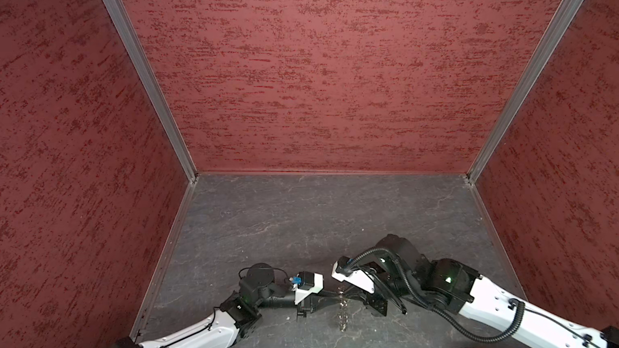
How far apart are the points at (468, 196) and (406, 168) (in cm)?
26.6
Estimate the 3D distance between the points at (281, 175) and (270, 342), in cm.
66.7
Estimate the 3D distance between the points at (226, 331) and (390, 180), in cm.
88.4
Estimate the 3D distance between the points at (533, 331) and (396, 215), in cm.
69.4
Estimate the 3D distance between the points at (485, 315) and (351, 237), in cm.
58.9
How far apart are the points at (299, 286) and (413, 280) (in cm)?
22.9
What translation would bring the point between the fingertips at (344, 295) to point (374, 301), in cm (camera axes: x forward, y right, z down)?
-9.0, 5.2, -1.7
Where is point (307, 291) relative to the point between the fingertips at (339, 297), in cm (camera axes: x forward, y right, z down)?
-8.1, -7.2, -4.0
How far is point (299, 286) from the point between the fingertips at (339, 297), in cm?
13.4
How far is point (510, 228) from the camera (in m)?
1.05
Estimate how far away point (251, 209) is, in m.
1.12
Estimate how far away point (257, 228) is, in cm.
106.5
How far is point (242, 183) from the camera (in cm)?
120.8
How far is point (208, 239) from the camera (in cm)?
103.5
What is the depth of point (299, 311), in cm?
64.0
